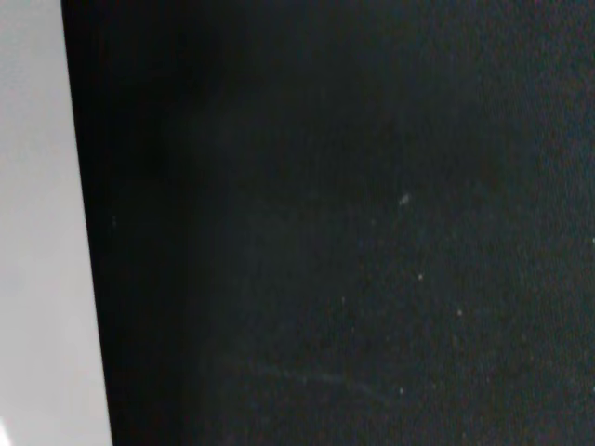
Question: I'd like the distance from the camera to the spot at 358,375. Answer in millimetres. Roughly is fine. Digits only.
Answer: 140

Question: Tell me how far into the scene the spot at 354,333 sits, measured from the camera. Answer in millimetres. Roughly is fine. Digits only.
Answer: 144

Question: Tell me the distance from the camera to the spot at 395,425. Answer in millimetres. Roughly is fine. Digits only.
Answer: 134

Question: For this photo, is the spot at 286,72 or the spot at 456,371 closer to the camera?
Answer: spot at 456,371

